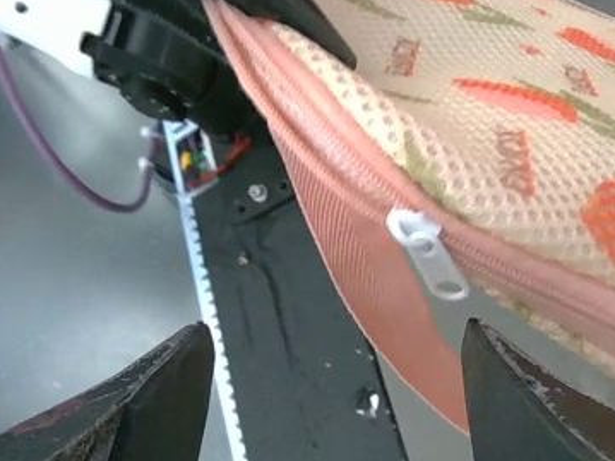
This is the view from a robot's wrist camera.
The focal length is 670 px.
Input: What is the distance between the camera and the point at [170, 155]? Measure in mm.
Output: Around 594 millimetres.
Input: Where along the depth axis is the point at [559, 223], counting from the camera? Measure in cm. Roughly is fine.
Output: It's about 12 centimetres away.
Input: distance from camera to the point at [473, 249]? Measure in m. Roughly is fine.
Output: About 0.12 metres.
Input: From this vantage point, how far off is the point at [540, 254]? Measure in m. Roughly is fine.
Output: 0.12 metres.
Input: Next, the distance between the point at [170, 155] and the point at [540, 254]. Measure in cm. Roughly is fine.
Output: About 50 centimetres, straight-line.
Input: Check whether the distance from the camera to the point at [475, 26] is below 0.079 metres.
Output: nope
